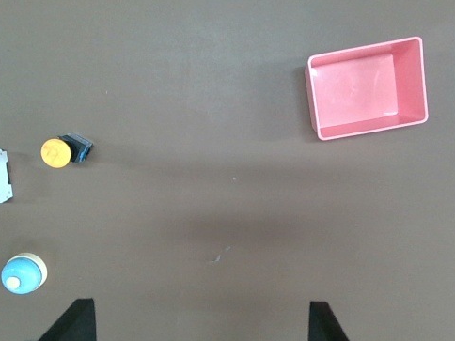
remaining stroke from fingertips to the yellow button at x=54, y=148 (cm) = 33
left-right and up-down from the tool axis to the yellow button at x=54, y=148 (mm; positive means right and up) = (-218, 61)
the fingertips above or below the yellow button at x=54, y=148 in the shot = below
